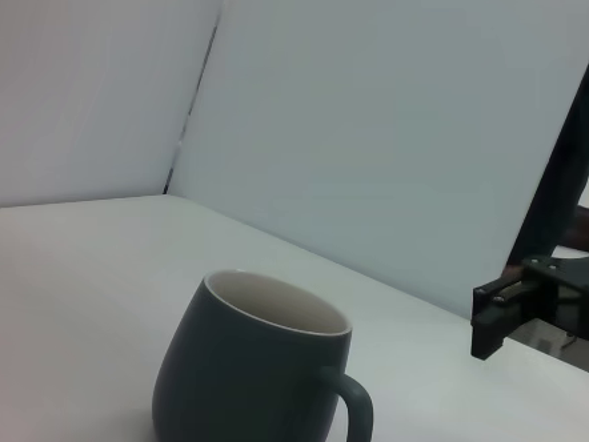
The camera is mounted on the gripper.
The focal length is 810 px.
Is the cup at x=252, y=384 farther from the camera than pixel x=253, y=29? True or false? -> False
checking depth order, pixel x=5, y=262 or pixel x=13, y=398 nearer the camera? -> Pixel x=13, y=398
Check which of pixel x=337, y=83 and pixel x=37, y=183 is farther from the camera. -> Pixel x=337, y=83
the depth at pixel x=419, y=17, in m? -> 0.864 meters
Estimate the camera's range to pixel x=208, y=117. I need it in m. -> 0.961 meters
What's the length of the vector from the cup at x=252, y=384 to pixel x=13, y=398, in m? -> 0.127 meters
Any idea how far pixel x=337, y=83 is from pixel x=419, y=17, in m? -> 0.112 meters
